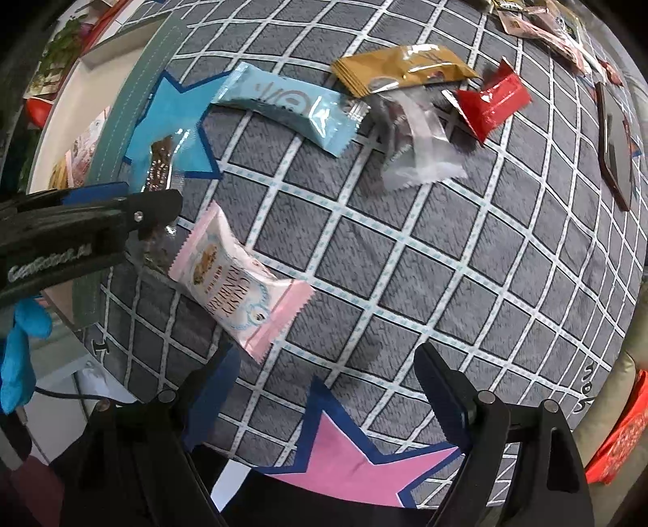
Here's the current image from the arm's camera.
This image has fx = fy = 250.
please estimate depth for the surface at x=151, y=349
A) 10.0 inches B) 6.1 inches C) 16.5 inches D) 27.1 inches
B
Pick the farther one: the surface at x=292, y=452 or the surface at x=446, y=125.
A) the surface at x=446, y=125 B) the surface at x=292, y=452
B
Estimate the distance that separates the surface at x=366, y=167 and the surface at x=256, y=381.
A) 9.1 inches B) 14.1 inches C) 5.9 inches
C
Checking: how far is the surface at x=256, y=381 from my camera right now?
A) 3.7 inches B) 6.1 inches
B
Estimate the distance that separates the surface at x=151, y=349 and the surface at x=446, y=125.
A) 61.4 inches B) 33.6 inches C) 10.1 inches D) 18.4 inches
C
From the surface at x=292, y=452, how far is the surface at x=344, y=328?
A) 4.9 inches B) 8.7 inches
A
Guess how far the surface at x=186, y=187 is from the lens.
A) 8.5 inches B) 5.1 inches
B
